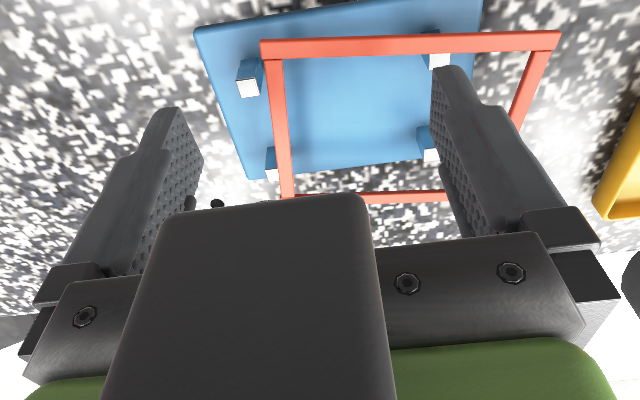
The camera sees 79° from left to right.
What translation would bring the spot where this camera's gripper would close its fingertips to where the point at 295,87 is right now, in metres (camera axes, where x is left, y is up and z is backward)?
(0.009, 0.028, -0.055)

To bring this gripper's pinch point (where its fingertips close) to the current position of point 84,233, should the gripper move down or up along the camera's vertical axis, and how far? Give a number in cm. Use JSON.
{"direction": "down", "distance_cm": 4.1}

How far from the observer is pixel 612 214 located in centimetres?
27.9

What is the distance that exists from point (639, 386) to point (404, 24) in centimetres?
350.4

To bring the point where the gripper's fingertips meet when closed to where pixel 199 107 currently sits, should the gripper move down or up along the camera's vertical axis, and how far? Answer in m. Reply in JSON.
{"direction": "up", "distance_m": 0.021}

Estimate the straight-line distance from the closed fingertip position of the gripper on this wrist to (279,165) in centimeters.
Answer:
6.4

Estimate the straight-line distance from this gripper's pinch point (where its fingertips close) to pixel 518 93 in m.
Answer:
0.107

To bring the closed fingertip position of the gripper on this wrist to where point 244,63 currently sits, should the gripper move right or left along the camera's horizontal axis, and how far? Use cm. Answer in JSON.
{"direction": "left", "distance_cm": 3.3}

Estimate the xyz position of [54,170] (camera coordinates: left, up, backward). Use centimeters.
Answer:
(17.5, 1.9, -25.7)

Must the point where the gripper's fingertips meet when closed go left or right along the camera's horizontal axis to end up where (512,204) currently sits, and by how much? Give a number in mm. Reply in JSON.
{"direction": "right", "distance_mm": 49}

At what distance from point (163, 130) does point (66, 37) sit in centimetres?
10.9

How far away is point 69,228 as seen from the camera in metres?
0.298

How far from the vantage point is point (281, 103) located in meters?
0.188

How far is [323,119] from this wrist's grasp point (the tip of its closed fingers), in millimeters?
72

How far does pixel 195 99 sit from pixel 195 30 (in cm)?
4.3

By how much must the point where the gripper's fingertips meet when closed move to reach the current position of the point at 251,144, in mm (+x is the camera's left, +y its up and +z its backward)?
(37, 1, -82)

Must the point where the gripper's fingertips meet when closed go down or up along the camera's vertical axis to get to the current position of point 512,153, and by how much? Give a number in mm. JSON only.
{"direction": "down", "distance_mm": 20}

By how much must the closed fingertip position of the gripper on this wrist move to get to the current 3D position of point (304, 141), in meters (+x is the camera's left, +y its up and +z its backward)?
(0.005, 0.003, -0.081)

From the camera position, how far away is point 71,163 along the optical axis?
0.254 meters

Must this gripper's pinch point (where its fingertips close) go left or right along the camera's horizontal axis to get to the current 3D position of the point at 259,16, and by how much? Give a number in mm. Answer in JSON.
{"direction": "left", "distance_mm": 25}
